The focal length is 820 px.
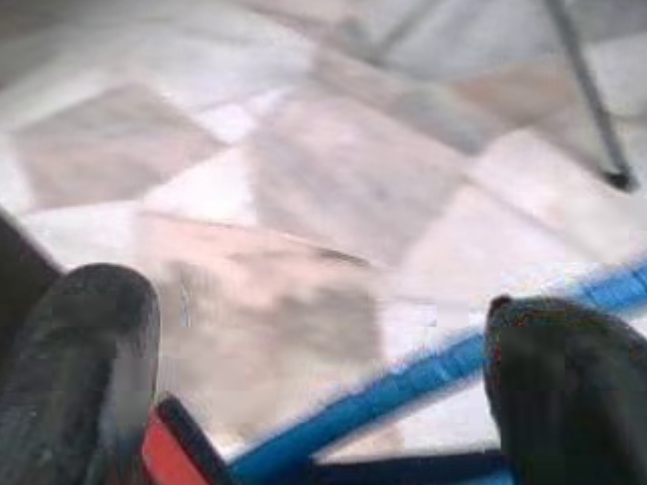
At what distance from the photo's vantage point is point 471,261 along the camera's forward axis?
1109 millimetres

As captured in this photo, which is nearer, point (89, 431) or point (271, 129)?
point (89, 431)

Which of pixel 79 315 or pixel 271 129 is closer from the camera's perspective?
pixel 79 315

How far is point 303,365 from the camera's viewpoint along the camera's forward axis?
1.02 m

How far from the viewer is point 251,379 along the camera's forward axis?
39.69 inches

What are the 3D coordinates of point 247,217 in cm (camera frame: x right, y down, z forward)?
(-10.8, -3.6, 116.9)

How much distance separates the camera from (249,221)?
1.16m

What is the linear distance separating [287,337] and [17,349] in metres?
0.97

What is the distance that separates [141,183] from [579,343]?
1183mm

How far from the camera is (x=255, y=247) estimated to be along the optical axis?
3.720 ft

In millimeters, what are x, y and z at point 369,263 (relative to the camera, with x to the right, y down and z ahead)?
(61, 27, 1110)

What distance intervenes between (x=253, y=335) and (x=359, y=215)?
239mm

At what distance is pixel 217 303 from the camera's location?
3.541 ft

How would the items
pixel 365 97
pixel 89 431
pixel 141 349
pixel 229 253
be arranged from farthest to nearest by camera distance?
1. pixel 365 97
2. pixel 229 253
3. pixel 141 349
4. pixel 89 431

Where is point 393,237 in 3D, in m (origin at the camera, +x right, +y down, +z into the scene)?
(0.095, -0.008, 1.136)

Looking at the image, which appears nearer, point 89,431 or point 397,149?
point 89,431

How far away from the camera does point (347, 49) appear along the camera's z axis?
1.39m

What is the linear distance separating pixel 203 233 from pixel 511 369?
3.542 ft

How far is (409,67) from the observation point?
1360 mm

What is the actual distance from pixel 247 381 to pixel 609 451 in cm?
95.4

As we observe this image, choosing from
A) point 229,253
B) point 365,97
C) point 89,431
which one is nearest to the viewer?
point 89,431

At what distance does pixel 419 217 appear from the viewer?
1.16 metres

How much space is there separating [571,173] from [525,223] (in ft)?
0.40
